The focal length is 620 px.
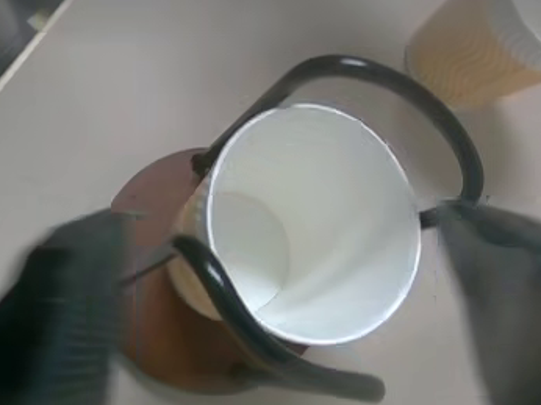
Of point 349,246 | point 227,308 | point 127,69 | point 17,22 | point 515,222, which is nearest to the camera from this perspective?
point 515,222

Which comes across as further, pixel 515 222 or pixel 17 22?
pixel 17 22

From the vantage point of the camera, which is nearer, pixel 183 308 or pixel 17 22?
pixel 183 308

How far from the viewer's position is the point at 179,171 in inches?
10.45

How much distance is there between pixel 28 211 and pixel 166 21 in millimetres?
111

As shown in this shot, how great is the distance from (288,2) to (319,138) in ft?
0.49

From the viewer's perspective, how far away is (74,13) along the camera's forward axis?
0.27 meters

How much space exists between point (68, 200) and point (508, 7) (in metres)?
0.20

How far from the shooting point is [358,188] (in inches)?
7.91

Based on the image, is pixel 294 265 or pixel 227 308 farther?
pixel 294 265

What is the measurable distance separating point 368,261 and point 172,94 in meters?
0.13

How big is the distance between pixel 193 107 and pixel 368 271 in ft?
0.41

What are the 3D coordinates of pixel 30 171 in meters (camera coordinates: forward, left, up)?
(0.248, 0.099, 0.013)

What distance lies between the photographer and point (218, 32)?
296 mm

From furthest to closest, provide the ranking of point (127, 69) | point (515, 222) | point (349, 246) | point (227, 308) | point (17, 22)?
1. point (17, 22)
2. point (127, 69)
3. point (349, 246)
4. point (227, 308)
5. point (515, 222)

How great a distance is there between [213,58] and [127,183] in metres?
0.08

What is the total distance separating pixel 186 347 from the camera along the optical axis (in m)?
0.25

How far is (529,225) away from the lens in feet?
0.29

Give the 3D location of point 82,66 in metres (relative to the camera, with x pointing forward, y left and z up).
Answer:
(0.265, 0.083, 0.060)

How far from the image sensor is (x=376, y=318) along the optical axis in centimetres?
17.8

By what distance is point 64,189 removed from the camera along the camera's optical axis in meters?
0.25

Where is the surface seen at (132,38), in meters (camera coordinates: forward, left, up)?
(0.278, 0.064, 0.076)

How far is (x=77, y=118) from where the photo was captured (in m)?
0.26
